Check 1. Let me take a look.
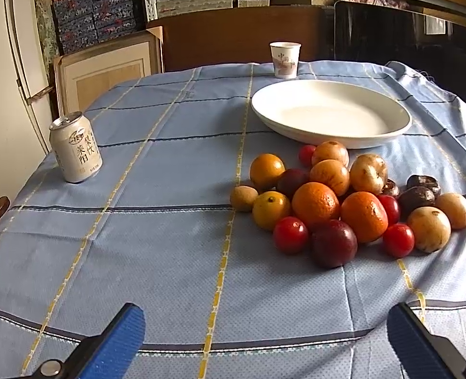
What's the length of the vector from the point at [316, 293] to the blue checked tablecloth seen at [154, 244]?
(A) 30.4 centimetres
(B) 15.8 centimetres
B

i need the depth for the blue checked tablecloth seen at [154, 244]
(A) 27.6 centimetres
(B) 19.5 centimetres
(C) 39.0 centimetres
A

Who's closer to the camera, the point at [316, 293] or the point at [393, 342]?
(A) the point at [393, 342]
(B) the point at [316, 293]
A

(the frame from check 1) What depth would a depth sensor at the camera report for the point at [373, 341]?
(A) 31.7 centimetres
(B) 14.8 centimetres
B

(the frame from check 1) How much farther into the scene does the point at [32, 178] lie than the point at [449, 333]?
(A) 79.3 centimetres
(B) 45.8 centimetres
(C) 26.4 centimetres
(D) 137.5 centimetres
C

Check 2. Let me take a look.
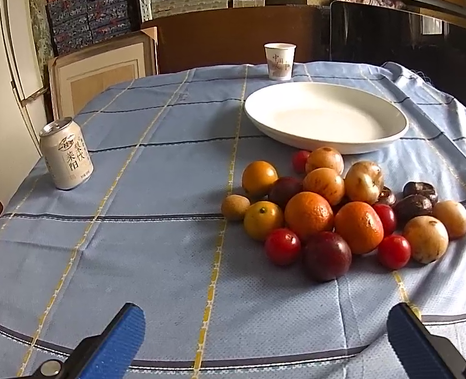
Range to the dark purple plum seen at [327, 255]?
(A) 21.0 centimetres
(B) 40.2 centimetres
A

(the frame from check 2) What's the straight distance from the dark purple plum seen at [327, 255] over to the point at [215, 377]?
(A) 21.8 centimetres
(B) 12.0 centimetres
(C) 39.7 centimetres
B

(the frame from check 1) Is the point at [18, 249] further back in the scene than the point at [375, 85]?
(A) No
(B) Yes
A

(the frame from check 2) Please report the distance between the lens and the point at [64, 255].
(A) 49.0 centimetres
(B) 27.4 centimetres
B

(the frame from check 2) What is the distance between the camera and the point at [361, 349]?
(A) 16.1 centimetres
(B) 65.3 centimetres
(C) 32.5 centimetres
A

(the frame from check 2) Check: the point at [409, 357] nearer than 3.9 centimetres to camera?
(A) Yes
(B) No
B

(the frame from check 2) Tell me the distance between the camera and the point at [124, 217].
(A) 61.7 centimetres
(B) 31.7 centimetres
B

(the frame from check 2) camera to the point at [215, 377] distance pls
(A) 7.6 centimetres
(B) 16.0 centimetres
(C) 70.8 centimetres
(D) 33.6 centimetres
B

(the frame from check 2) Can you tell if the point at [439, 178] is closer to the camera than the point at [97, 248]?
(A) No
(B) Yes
A

